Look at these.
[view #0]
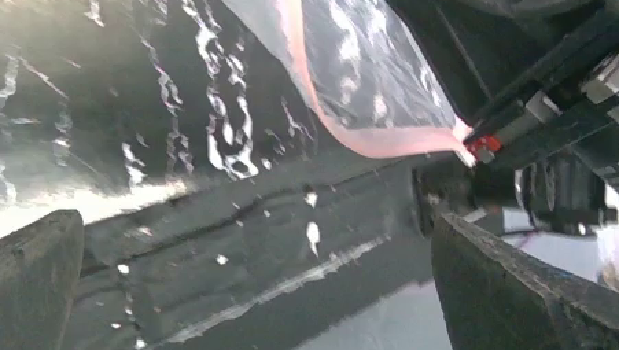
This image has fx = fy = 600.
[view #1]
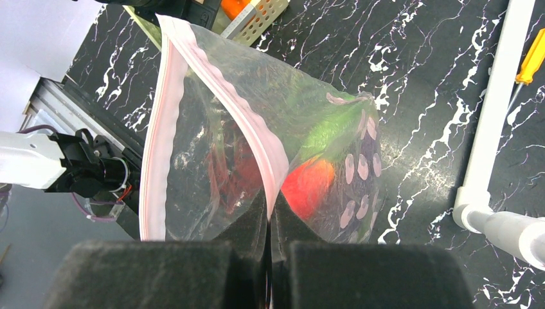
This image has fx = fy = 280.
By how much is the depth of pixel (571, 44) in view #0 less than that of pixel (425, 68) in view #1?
19.9 centimetres.

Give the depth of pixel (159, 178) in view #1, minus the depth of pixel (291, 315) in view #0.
-33.6 centimetres.

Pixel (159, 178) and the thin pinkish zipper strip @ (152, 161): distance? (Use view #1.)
1.1 centimetres.

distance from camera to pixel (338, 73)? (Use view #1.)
42.4 centimetres.

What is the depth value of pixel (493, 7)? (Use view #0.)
21.1 centimetres.

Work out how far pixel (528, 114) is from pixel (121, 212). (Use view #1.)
65.5 centimetres.

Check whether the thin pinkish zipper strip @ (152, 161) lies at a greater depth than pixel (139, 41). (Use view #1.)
No.

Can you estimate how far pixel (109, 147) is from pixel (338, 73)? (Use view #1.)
45.6 centimetres.

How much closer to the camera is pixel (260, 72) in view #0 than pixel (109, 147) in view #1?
9.5 centimetres.

